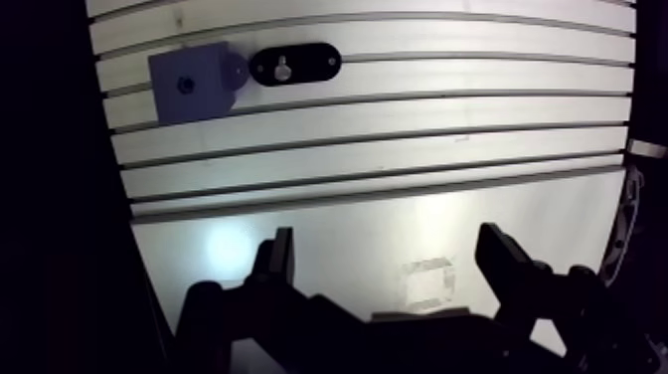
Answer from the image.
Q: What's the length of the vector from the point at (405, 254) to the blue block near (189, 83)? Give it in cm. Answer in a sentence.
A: In the real scene, the point at (405, 254) and the blue block near (189, 83) are separated by 36.6 centimetres, point to point.
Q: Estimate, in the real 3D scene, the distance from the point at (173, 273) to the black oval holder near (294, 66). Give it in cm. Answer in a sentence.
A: Going straight from the point at (173, 273) to the black oval holder near (294, 66) covers 33.6 centimetres.
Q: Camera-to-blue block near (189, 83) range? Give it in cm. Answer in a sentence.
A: The blue block near (189, 83) has a depth from the camera of 37.1 centimetres.
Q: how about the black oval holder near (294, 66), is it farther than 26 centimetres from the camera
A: Yes
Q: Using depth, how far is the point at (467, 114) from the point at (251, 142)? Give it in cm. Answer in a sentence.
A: The real-world distance between the point at (467, 114) and the point at (251, 142) is approximately 27.8 centimetres.
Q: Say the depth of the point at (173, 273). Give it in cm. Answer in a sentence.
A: The estimated depth of the point at (173, 273) from the camera is 51.9 centimetres.
